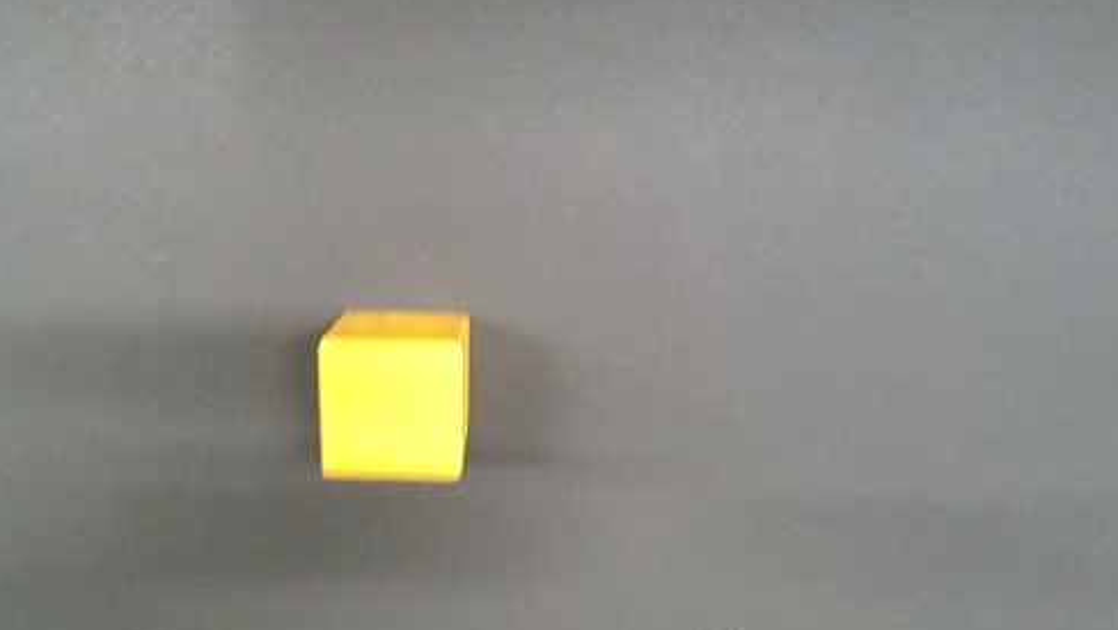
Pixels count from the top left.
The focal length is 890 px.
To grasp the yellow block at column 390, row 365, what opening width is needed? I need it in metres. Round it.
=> 0.05
